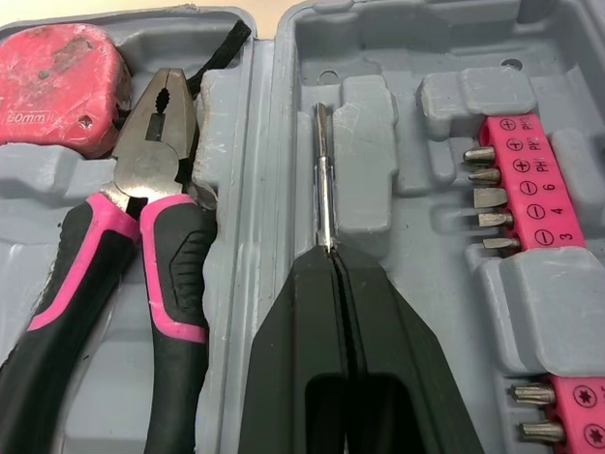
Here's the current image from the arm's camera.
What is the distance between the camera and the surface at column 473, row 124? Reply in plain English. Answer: In camera coordinates, the surface at column 473, row 124 has a depth of 12.6 centimeters.
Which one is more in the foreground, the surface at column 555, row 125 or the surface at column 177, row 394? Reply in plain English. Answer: Of the surface at column 555, row 125 and the surface at column 177, row 394, the lower depth value goes to the surface at column 177, row 394.
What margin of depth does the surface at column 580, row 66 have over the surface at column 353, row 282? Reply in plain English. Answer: How much farther the surface at column 580, row 66 is than the surface at column 353, row 282 from the camera: 5.8 centimeters.
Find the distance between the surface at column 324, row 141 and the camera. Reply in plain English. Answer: The surface at column 324, row 141 appears at a camera distance of 12.6 centimeters.
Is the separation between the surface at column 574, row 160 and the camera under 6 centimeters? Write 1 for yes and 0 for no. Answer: 0
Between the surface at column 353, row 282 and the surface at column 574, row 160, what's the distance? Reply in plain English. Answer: The direct distance between the surface at column 353, row 282 and the surface at column 574, row 160 works out to 8.5 centimeters.
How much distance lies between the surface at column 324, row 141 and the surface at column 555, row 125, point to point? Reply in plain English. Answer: The real-world distance between the surface at column 324, row 141 and the surface at column 555, row 125 is approximately 8.0 centimeters.
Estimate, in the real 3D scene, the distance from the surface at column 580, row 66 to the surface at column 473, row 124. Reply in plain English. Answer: The surface at column 580, row 66 and the surface at column 473, row 124 sit about 4.8 centimeters from each other.
